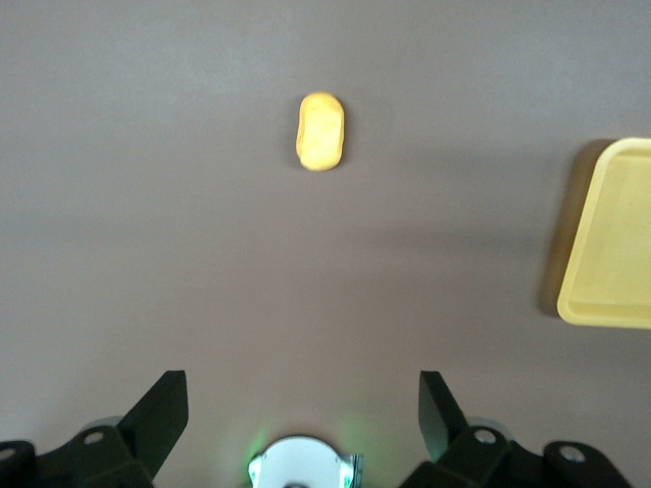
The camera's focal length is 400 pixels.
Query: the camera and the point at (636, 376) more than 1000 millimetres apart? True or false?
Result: false
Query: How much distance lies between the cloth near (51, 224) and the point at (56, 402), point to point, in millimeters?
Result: not in this picture
